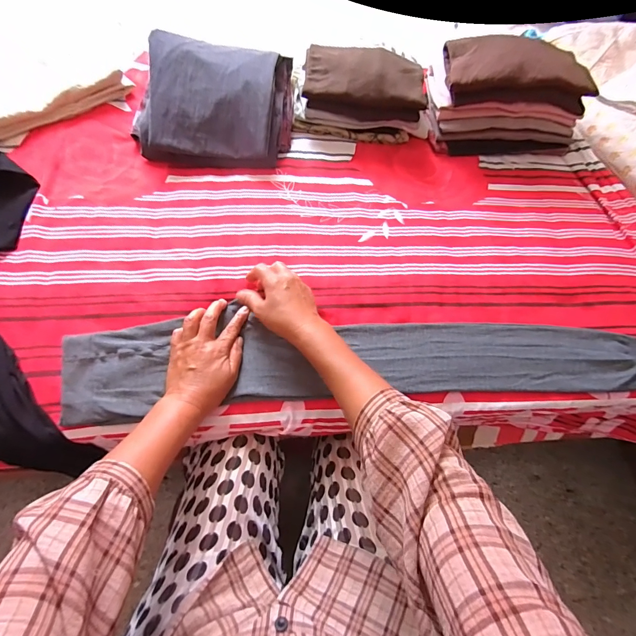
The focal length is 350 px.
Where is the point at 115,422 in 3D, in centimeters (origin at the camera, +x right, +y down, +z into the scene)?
(-26.2, 13.6, 45.8)

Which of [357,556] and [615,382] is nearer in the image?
[357,556]

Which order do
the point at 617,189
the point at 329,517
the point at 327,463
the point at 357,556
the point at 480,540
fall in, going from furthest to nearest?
the point at 617,189 → the point at 327,463 → the point at 329,517 → the point at 357,556 → the point at 480,540

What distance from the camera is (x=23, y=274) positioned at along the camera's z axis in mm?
520

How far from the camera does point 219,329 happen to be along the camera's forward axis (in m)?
0.52

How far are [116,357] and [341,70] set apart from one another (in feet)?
2.12

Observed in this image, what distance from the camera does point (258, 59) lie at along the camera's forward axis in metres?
0.65

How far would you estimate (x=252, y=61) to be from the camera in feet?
2.13

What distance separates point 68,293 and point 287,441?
0.70m

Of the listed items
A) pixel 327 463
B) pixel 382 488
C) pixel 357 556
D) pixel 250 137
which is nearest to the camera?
pixel 382 488

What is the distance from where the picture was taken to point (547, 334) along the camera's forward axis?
558mm

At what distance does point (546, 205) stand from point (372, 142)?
1.197 ft

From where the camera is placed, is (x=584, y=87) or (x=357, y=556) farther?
(x=584, y=87)

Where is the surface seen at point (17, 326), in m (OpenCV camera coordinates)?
(-0.414, 0.011, 0.487)

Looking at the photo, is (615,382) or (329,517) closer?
(329,517)

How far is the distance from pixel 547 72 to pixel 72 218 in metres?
0.86

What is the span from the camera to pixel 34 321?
0.49 meters

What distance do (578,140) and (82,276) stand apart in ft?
3.30

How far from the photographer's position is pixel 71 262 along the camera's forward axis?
0.54 m

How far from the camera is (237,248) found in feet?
1.89

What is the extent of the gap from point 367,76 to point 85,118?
545mm

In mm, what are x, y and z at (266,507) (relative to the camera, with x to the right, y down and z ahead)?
(-69, 255, 475)

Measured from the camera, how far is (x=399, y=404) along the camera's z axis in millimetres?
367
